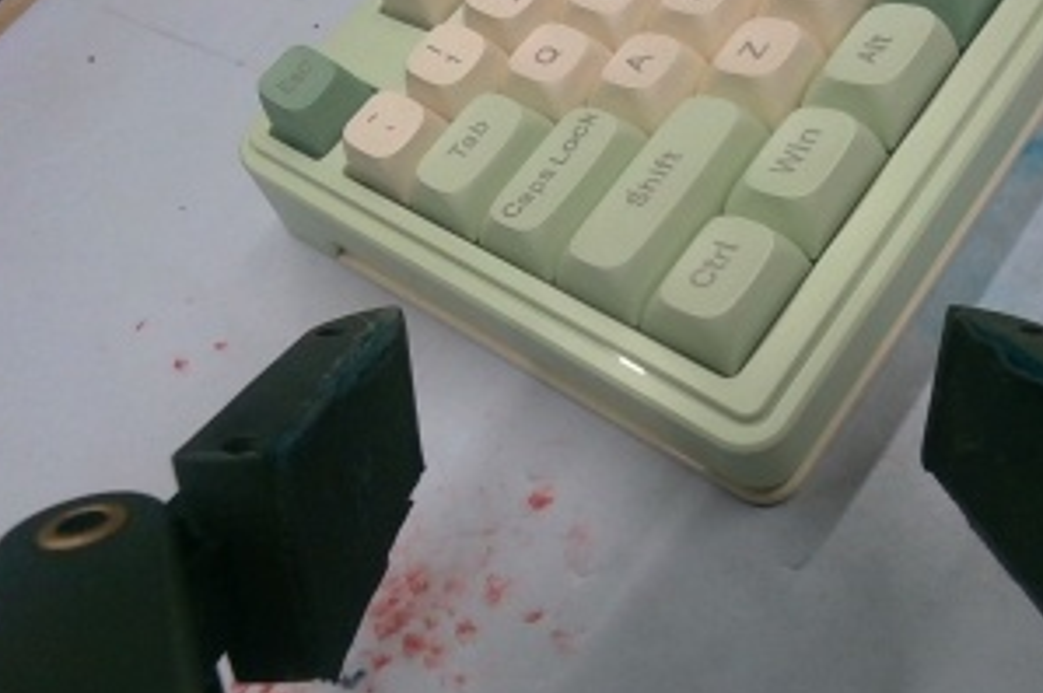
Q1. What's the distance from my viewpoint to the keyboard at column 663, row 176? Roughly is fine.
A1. Around 12 centimeters.

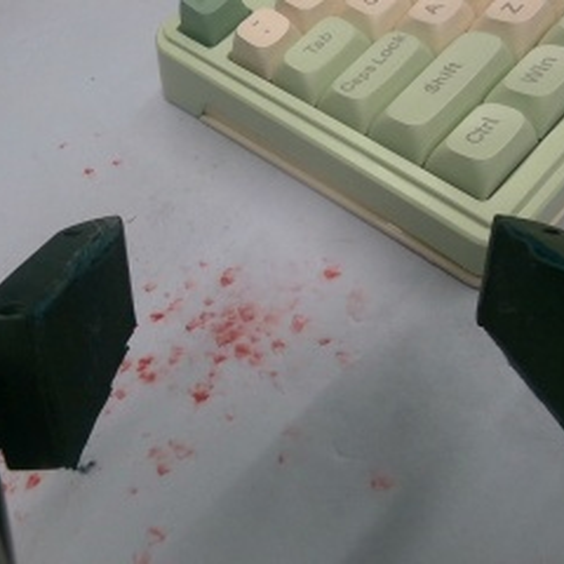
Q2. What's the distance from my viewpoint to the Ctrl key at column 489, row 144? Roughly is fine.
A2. Around 12 centimeters.

